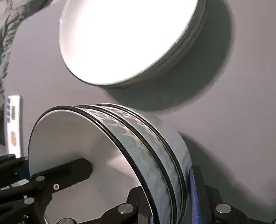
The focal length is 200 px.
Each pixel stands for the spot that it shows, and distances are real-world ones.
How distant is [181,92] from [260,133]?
0.299 feet

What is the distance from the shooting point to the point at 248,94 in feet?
0.550

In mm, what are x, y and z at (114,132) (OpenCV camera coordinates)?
(-11, 9, 91)

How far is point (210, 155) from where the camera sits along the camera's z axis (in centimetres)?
18.6

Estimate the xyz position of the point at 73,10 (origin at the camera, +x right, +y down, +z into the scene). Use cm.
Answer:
(-8.7, -12.9, 22.0)

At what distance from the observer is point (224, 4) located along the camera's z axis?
0.177 m

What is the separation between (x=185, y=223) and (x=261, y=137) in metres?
0.126

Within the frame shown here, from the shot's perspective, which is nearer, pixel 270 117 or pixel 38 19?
pixel 270 117

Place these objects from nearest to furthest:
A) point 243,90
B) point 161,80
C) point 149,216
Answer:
1. point 149,216
2. point 243,90
3. point 161,80

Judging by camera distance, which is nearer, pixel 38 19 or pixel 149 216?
pixel 149 216

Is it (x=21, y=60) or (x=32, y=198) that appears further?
(x=21, y=60)

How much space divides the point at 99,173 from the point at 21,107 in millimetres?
300

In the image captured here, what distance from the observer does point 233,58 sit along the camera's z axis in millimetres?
174

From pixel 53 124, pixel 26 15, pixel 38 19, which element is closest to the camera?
pixel 53 124

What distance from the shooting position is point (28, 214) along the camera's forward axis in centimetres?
10.3

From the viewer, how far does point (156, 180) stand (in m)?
0.088

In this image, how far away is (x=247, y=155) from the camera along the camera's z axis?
16.7 cm

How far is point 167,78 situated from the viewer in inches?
8.27

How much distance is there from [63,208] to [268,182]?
19.8 centimetres

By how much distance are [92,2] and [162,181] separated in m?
0.232

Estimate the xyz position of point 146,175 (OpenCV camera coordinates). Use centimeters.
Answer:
(0.4, 2.8, 8.5)

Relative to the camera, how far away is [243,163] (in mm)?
169
